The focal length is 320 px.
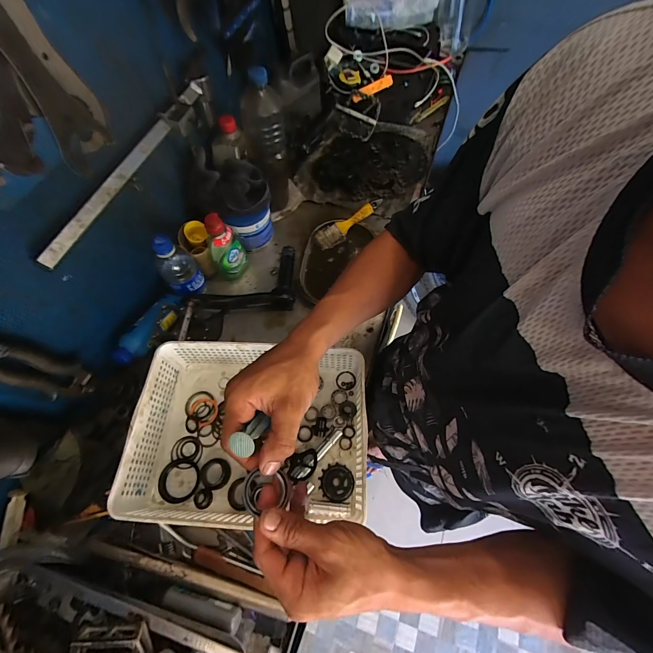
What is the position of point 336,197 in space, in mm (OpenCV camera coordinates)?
(23, -298, 734)

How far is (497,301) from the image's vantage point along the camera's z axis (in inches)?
9.15

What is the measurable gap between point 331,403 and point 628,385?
404 millimetres

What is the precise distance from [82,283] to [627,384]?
1.928 ft

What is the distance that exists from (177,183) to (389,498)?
1178mm

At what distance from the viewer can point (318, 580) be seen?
0.244 m

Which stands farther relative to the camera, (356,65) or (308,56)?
(356,65)

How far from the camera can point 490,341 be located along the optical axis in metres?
0.248

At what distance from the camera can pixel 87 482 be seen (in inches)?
18.89

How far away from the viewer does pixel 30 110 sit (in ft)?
1.051

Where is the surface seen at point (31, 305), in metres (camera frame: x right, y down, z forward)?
(-0.361, -0.025, 0.389)

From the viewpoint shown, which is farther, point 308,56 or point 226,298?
point 308,56

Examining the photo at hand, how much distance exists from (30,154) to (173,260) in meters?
0.224

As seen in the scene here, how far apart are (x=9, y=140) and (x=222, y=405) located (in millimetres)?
412

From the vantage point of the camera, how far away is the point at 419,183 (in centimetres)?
74.9

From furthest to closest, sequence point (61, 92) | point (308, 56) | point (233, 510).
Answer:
1. point (308, 56)
2. point (233, 510)
3. point (61, 92)

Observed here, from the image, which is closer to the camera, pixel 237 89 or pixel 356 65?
pixel 237 89

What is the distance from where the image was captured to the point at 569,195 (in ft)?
0.639

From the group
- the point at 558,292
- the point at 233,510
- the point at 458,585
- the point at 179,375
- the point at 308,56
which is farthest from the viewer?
the point at 308,56

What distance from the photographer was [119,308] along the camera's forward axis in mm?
527

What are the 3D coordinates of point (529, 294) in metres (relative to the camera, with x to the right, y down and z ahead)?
(0.137, -0.022, 0.215)

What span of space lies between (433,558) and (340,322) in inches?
9.26

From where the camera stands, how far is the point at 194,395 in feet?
1.777
